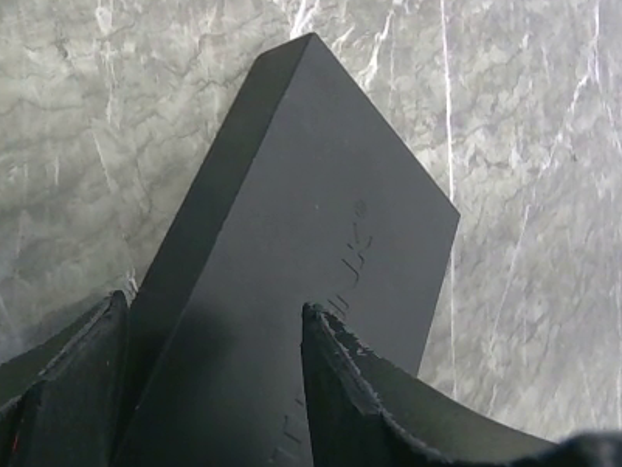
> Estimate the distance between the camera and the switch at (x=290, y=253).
17.5 cm
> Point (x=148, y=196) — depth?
16.8 cm
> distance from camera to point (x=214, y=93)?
19.0 cm
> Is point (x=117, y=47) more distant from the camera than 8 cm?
yes
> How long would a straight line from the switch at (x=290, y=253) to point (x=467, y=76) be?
18.5 cm
